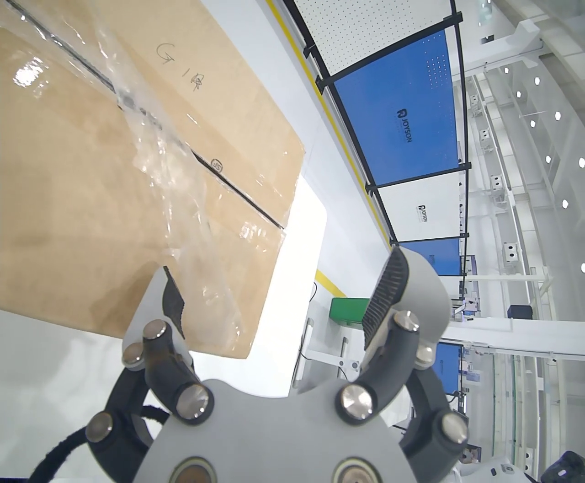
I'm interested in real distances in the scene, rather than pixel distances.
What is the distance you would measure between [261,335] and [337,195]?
1.95m

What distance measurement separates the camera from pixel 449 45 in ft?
5.16

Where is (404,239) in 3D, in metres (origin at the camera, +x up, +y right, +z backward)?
(-0.024, 1.954, -3.686)

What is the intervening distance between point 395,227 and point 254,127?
3.72 meters

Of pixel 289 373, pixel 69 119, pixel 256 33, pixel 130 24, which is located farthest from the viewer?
pixel 256 33

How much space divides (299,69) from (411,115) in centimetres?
117.7

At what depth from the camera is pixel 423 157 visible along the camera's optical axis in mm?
2417

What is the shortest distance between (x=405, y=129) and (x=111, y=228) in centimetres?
272.7

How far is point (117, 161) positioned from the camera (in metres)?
0.12

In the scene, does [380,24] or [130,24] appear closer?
[130,24]

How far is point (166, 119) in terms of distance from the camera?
13.8cm

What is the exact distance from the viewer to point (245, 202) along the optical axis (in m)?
0.19

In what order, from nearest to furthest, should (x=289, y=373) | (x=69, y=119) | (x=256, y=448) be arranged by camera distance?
(x=256, y=448) → (x=69, y=119) → (x=289, y=373)

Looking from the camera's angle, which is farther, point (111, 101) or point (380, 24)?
point (380, 24)

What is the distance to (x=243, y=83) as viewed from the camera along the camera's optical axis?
0.20m

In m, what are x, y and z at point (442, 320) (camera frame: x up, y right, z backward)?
(-0.031, 0.057, -0.080)

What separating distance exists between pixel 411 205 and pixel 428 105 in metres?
1.38

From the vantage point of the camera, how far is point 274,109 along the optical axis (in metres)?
0.23

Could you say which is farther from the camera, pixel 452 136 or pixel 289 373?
pixel 452 136

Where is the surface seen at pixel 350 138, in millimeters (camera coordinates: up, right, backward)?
(1142, 713, -2503)

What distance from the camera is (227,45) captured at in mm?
186

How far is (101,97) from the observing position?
0.359 feet

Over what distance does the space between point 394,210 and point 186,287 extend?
11.449ft
